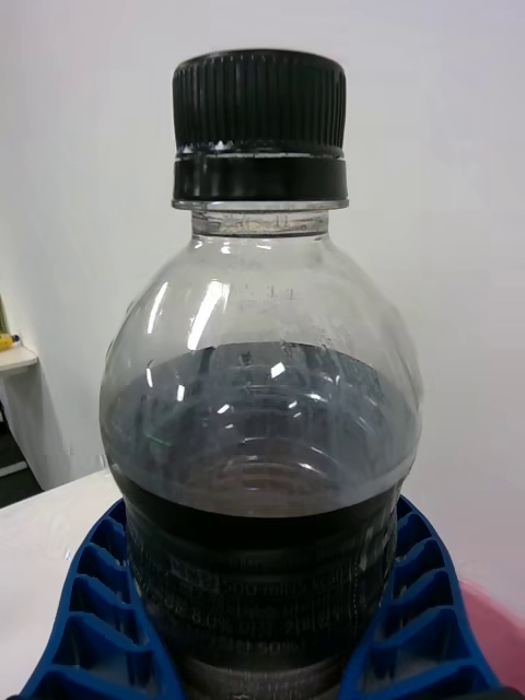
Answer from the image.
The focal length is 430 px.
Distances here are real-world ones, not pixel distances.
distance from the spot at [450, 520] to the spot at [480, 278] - 17.6 cm
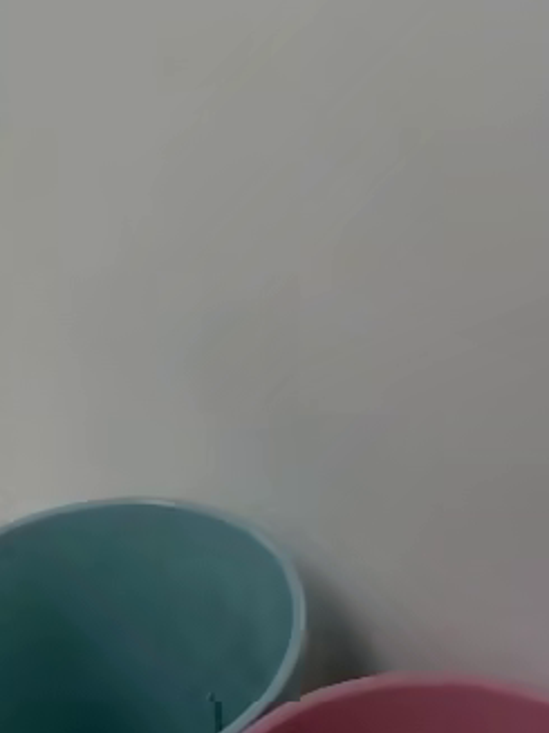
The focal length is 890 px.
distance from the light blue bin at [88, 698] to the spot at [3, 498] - 28.6 cm
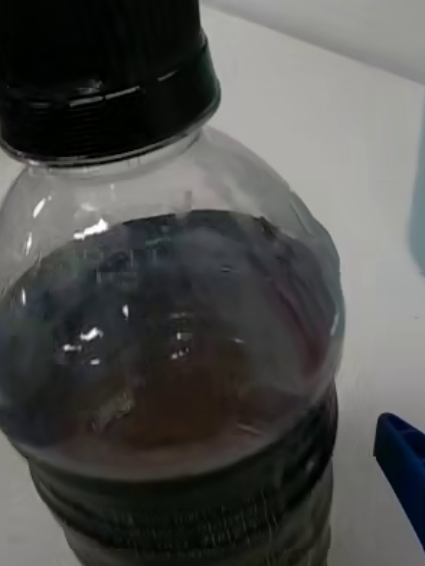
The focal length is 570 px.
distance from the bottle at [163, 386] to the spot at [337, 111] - 38.2 cm
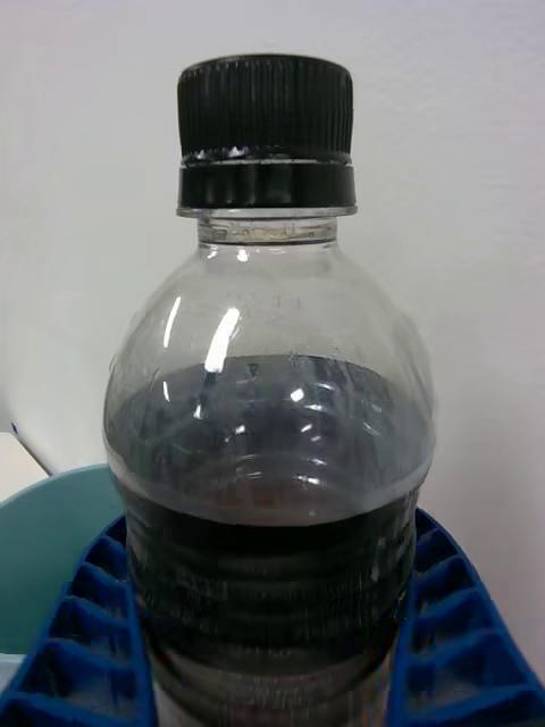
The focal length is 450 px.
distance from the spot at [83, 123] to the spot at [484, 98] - 31.2 cm
